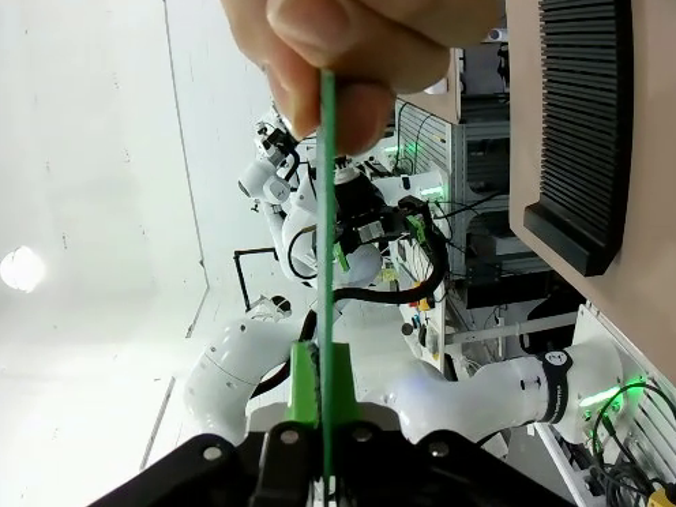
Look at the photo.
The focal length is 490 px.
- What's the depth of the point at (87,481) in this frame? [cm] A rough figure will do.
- About 264 cm.
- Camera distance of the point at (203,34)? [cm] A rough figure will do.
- About 444 cm.
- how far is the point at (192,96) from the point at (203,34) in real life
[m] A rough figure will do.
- About 0.64 m.
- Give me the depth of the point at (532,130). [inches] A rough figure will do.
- About 27 in.
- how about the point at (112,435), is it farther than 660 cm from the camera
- No.
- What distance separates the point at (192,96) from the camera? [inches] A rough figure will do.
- About 184 in.
